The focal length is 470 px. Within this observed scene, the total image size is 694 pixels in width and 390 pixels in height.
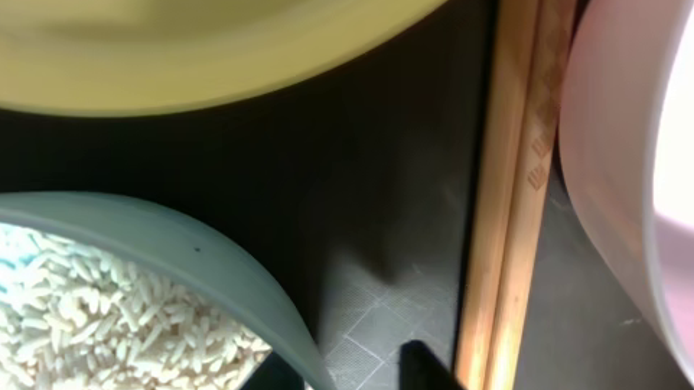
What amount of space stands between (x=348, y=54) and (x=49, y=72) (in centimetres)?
5.3

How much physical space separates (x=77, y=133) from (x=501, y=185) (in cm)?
9.3

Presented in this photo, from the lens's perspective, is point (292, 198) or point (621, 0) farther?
point (292, 198)

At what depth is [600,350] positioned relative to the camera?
4.93 inches

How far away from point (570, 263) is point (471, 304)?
28mm

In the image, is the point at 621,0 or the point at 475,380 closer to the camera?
the point at 621,0

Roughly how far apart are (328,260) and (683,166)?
0.087m

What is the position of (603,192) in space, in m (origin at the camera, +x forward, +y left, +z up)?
(0.077, -0.043, 0.000)

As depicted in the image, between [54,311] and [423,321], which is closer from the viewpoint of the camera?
[54,311]

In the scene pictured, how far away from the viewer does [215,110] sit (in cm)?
10.0

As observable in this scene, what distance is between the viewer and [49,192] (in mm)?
94

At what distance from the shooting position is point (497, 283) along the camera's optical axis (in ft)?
0.370

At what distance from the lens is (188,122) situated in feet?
0.328

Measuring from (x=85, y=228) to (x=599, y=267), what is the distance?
11.5 cm

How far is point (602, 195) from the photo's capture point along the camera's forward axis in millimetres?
79

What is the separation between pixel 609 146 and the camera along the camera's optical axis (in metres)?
0.074

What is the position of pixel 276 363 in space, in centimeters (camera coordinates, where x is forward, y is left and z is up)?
(8.0, 1.2, -2.9)

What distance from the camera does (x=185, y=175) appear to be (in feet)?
0.338

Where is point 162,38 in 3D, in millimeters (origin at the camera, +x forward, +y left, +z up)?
(89, 35, 30)

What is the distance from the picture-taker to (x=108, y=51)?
86 millimetres

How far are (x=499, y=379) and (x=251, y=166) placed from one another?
80 mm
